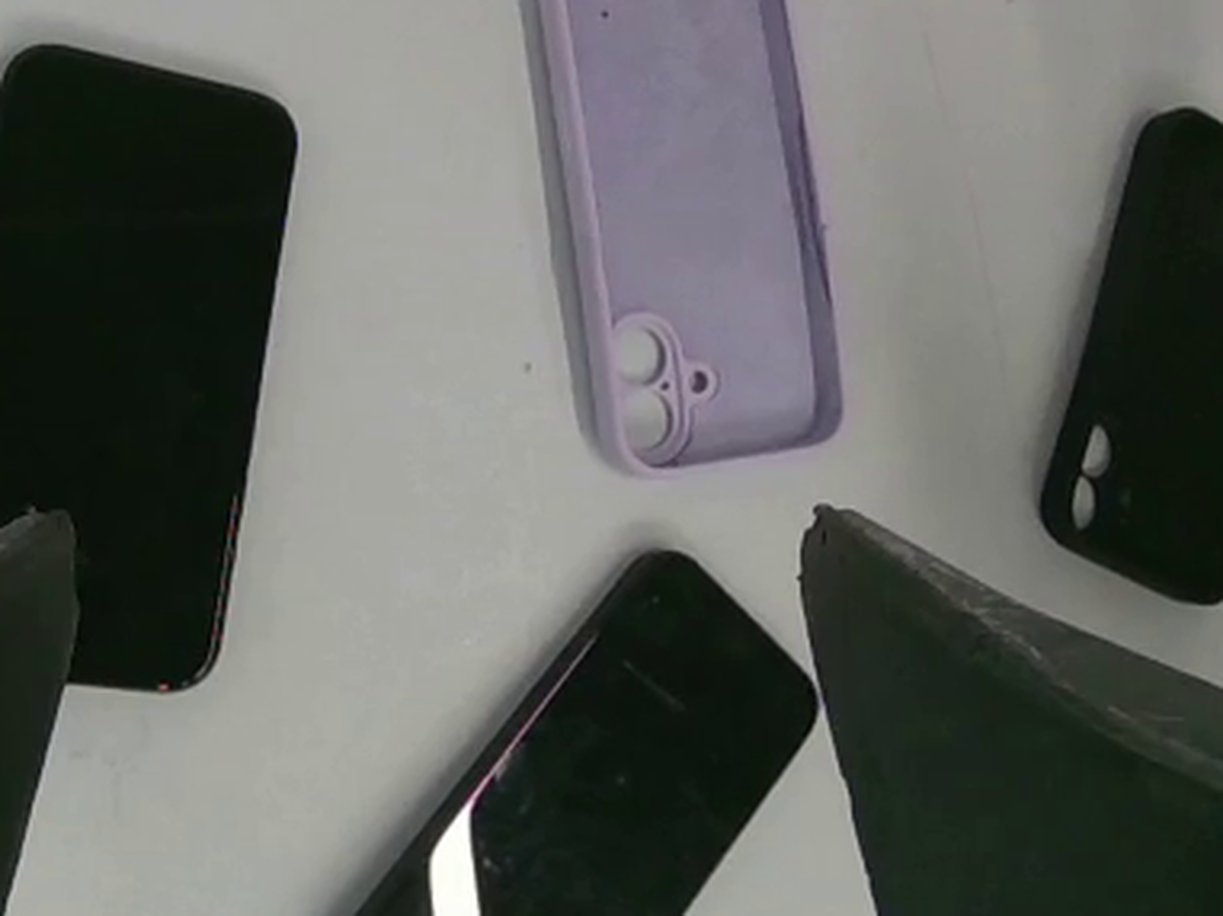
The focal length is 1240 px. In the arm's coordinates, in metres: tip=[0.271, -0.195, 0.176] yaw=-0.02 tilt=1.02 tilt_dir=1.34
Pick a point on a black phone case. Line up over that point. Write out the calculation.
Black phone case: pixel (1192, 350)
Going straight down, the gripper lands at: (230, 527)
Offset right in the image ≈ 0.303 m
Offset up in the image ≈ 0.052 m
Image right, in the arm's axes = (cos(yaw), sin(yaw)) = (cos(-0.02), sin(-0.02)) = (1.000, -0.020)
Image up, in the arm's axes = (-sin(yaw), cos(yaw)) = (0.020, 1.000)
Move = offset right × image right + offset up × image up = 0.303 × (1.000, -0.020) + 0.052 × (0.020, 1.000) = (0.304, 0.046) m
Goal = tip + move = (0.271, -0.195) + (0.304, 0.046) = (0.575, -0.149) m
Distance to move = √(0.304² + 0.046²) = 0.307 m
Lined up before moving (within 0.02 m)? 0.307 ≥ 0.02, so no
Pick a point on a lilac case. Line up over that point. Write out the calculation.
Lilac case: pixel (667, 30)
Going straight down, the gripper lands at: (230, 527)
Offset right in the image ≈ 0.121 m
Offset up in the image ≈ 0.138 m
Image right, in the arm's axes = (cos(yaw), sin(yaw)) = (cos(-0.02), sin(-0.02)) = (1.000, -0.020)
Image up, in the arm's axes = (-sin(yaw), cos(yaw)) = (0.020, 1.000)
Move = offset right × image right + offset up × image up = 0.121 × (1.000, -0.020) + 0.138 × (0.020, 1.000) = (0.124, 0.136) m
Goal = tip + move = (0.271, -0.195) + (0.124, 0.136) = (0.395, -0.059) m
Distance to move = √(0.124² + 0.136²) = 0.184 m
Lined up before moving (within 0.02 m)? 0.184 ≥ 0.02, so no
